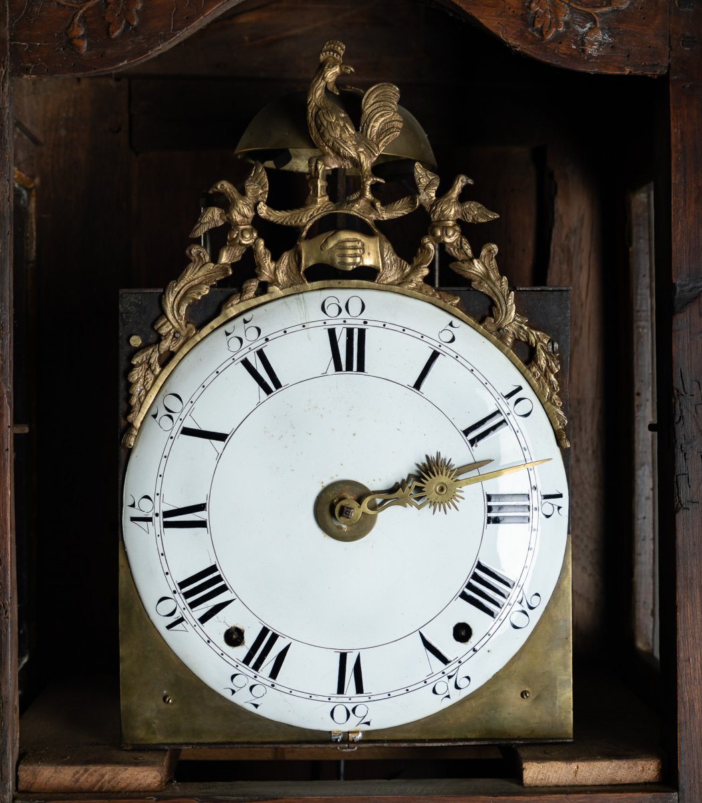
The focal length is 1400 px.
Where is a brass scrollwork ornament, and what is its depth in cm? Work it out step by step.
Position in the image: (345, 242)
Endpoints: (191, 236), (496, 245)
Span in pixels = √((496 - 191)² + (245 - 236)²) = 305 px
Physical span ≈ 15.8 cm
Depth = focal length · physical span / span in pixels = 1400 · 15.8 / 305 = 72.5 cm
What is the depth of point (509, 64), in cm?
87.0
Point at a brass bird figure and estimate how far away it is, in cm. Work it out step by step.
Position in the image: (341, 124)
Endpoints: (325, 44), (373, 201)
Span in pixels = √((373 - 325)² + (201 - 44)²) = 164 px
Physical span ≈ 8.5 cm
Depth = focal length · physical span / span in pixels = 1400 · 8.5 / 164 = 72.6 cm
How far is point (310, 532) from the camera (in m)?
0.713
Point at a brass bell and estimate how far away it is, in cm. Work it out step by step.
Position in the image: (297, 145)
Endpoints: (245, 132), (428, 139)
Span in pixels = √((428 - 245)² + (139 - 132)²) = 183 px
Physical span ≈ 10.0 cm
Depth = focal length · physical span / span in pixels = 1400 · 10.0 / 183 = 76.5 cm
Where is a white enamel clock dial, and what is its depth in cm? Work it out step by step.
Position in the image: (309, 440)
Endpoints: (332, 286), (354, 729)
Span in pixels = √((354 - 332)² + (729 - 286)²) = 444 px
Physical span ≈ 22.7 cm
Depth = focal length · physical span / span in pixels = 1400 · 22.7 / 444 = 71.6 cm
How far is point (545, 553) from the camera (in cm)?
72.0
